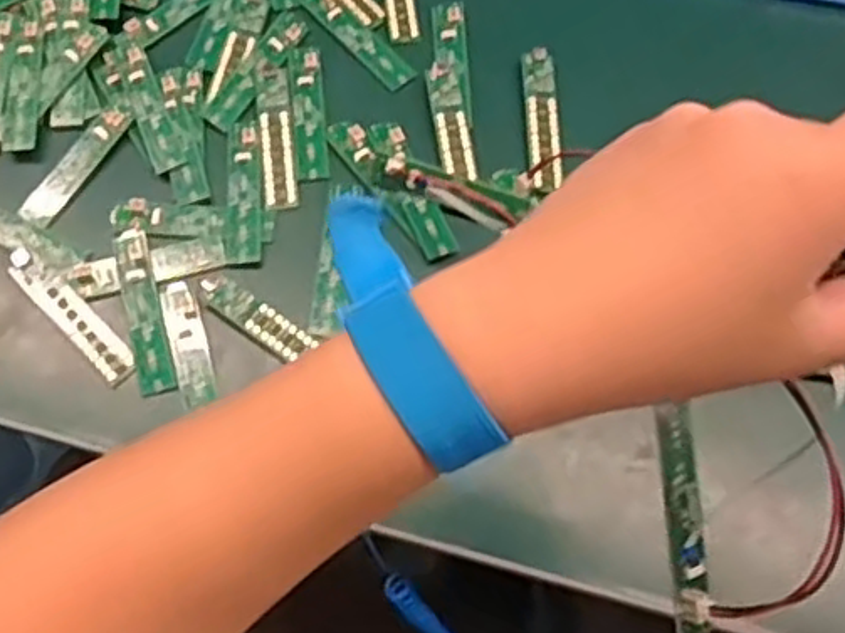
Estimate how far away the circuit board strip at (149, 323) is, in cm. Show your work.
Edge pixels: (127, 230), (160, 394)
Physical size ≈ 8.3 cm
Size in pixels = √((160 - 127)² + (394 - 230)²) = 167 px
Focal length ≈ 960 px
Depth = focal length × physical size / size in pixels = 960 × 8.3 / 167 = 47.7 cm
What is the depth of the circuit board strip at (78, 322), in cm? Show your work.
Edge pixels: (10, 259), (123, 381)
Physical size ≈ 8.2 cm
Size in pixels = √((123 - 10)² + (381 - 259)²) = 166 px
Depth = focal length × physical size / size in pixels = 960 × 8.2 / 166 = 47.4 cm
